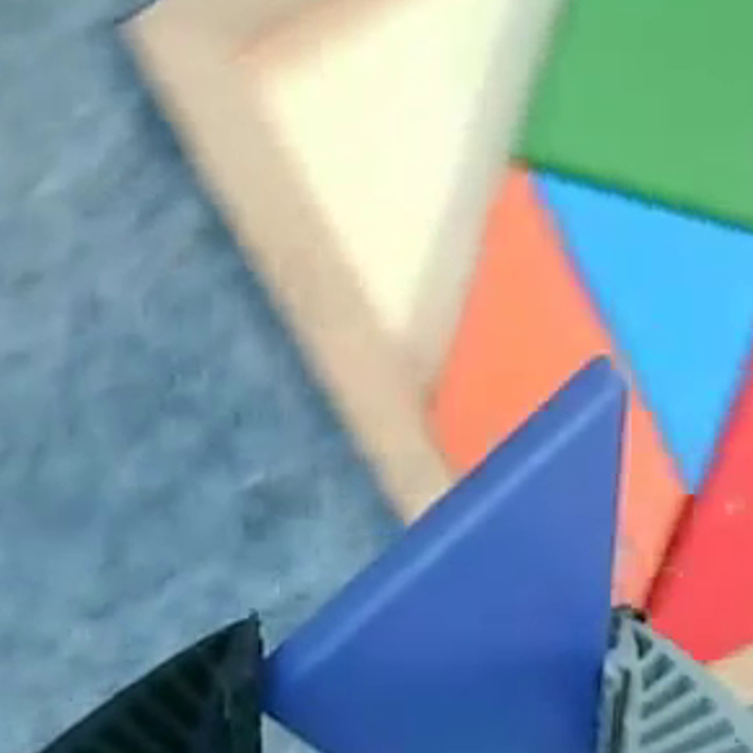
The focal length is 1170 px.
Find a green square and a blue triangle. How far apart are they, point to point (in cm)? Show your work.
Green square: pixel (699, 40), depth ≈ 13.6 cm
Blue triangle: pixel (477, 674), depth ≈ 12.3 cm
Offset across the image ≈ 7.6 cm
Depth offset = 13.6 - 12.3 = 1.3 cm
Straight-line distance = √(offset across the image² + depth offset²) = √(7.6² + 1.3²) = 7.7 cm
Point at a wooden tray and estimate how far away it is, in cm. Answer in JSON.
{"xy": [272, 192], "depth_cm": 15.0}
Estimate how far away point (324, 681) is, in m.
0.12
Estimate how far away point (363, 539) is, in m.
0.17
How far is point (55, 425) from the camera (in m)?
0.17
